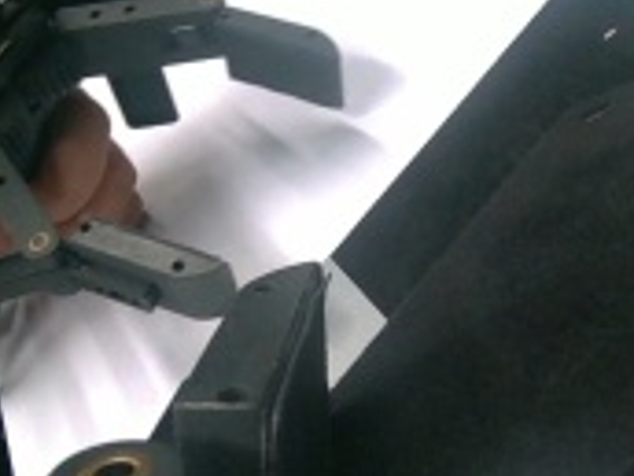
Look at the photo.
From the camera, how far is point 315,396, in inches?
3.5
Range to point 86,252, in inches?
8.2
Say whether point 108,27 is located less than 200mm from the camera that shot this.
no
